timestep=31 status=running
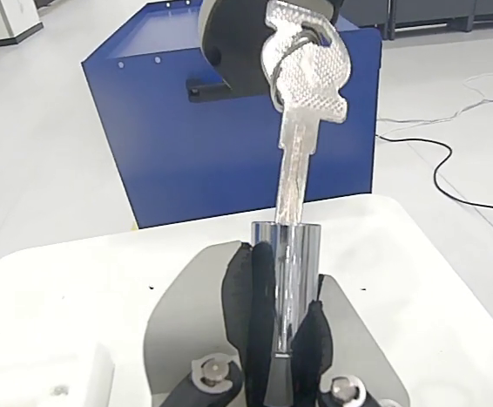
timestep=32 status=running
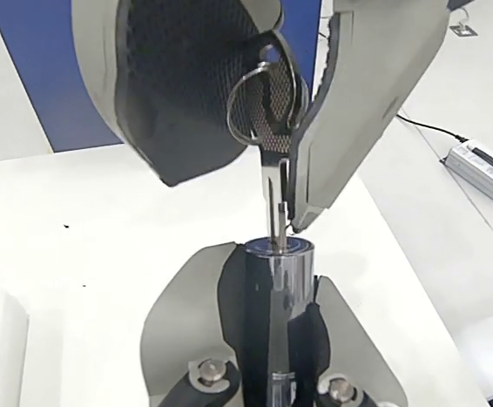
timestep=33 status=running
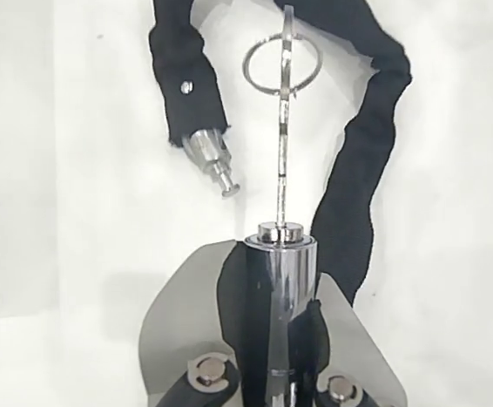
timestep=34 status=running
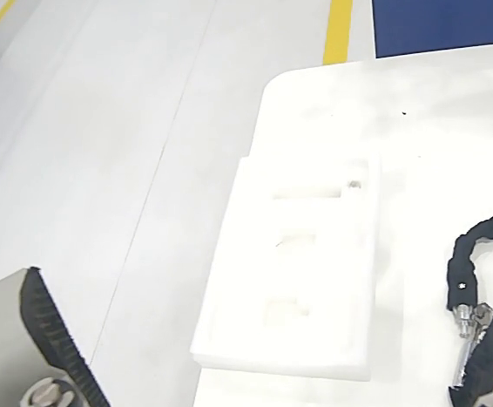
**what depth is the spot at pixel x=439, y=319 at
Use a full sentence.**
The camera sees the spot at pixel x=439, y=319 at a depth of 434 millimeters.

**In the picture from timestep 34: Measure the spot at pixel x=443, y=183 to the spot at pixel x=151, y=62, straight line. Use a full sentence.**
The actual distance between the spot at pixel x=443, y=183 and the spot at pixel x=151, y=62 is close to 1944 millimeters.

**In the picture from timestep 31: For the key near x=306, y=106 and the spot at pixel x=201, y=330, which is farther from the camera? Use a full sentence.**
Of the pair the key near x=306, y=106 and the spot at pixel x=201, y=330, the one farther out is the key near x=306, y=106.

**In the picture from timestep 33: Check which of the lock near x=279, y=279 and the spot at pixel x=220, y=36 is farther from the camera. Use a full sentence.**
Of the lock near x=279, y=279 and the spot at pixel x=220, y=36, the one with the larger depth is the spot at pixel x=220, y=36.

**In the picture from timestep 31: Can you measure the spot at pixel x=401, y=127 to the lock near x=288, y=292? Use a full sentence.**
The distance of the spot at pixel x=401, y=127 from the lock near x=288, y=292 is about 2571 millimeters.

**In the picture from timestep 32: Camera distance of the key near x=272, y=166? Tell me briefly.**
The key near x=272, y=166 sits 109 millimeters from the camera.

